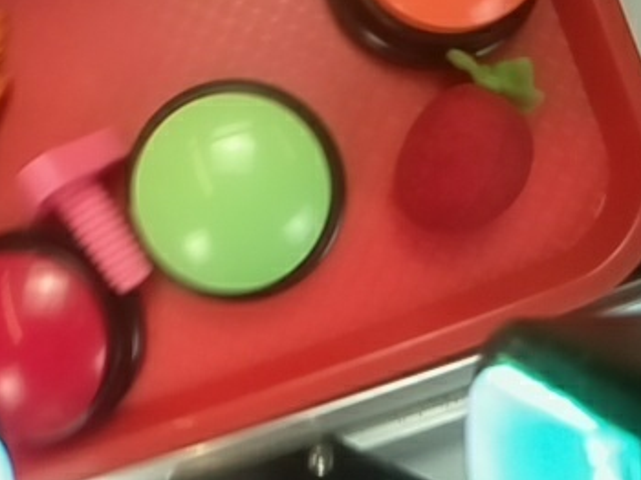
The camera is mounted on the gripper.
### What is the length of the strawberry at its widest or tallest, whichever is longer?
a. 27 mm
b. 41 mm
c. 62 mm
c

### Can you estimate how wide the strawberry actually is?
a. 43 mm
b. 28 mm
a

